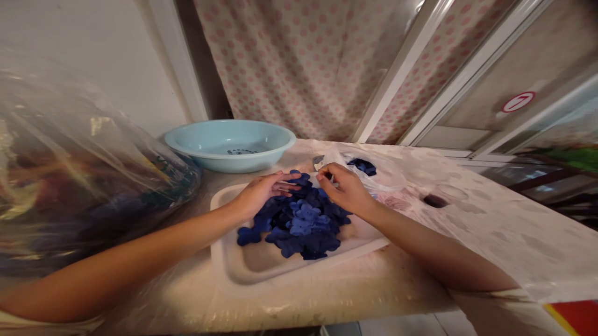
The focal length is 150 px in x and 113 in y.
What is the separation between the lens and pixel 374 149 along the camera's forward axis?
0.713 m

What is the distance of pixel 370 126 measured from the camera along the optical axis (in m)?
0.707

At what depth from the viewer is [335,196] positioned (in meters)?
0.226

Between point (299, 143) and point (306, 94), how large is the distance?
31.1 cm

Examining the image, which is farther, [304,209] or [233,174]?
[233,174]

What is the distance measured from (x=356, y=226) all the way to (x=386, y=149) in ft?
1.952

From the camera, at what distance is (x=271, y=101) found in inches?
27.44

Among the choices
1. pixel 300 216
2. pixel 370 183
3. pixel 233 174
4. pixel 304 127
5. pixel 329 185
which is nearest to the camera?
pixel 329 185

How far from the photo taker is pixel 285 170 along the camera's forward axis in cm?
47.2

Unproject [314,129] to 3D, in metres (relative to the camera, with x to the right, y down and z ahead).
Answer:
(0.124, -0.302, 0.854)

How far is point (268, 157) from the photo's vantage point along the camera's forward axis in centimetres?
40.4

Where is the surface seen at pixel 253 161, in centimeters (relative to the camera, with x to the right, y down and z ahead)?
(-10.0, -2.4, 36.7)

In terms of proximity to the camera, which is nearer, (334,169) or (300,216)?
(334,169)

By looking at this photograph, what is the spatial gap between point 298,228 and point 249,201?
0.129 metres

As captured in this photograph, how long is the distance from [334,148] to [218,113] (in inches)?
28.12

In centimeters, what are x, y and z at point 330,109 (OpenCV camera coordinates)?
(18.9, -39.4, 73.3)

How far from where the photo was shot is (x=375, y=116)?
0.663 meters

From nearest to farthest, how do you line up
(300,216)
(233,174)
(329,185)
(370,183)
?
(329,185), (300,216), (370,183), (233,174)

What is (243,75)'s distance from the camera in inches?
24.08

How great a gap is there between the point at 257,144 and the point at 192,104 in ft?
1.127

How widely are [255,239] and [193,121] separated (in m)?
0.688

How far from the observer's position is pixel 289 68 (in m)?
0.604
